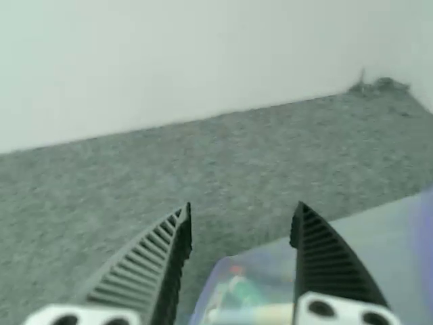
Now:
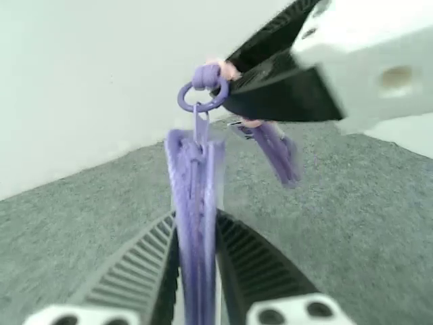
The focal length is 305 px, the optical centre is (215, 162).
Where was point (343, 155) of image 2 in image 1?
out of view
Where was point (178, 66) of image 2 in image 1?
[302, 27]
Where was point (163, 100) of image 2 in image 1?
[272, 65]
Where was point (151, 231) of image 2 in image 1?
on the gripper
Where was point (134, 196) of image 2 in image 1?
[219, 171]
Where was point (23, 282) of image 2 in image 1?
[102, 239]
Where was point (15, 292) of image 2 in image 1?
[93, 248]
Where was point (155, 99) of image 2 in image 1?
[264, 62]
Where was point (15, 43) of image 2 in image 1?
out of view
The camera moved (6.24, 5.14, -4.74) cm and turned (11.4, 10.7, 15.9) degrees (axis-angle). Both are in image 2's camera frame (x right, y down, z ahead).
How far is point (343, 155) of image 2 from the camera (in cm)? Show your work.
In image 1: out of view, so can't triangulate
Depth by eye ≈ 56.5 cm
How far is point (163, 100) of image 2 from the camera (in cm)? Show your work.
In image 1: (272, 65)
Lens distortion: small
Corrected for the turn = (272, 65) rotated by (-11.4, -10.7, -15.9) degrees = (195, 125)
Shift in x = 195 - 163 = 32 px
Pixels from centre = 195 - 215 = -20 px
Depth = (focal length · move right - pixels from centre · move ahead) / shift = (305 · 6.24 - (-20) · (-4.74)) / 32 = (1903.2 - 94.8) / 32 = 1808.4 / 32 = 56.5 cm
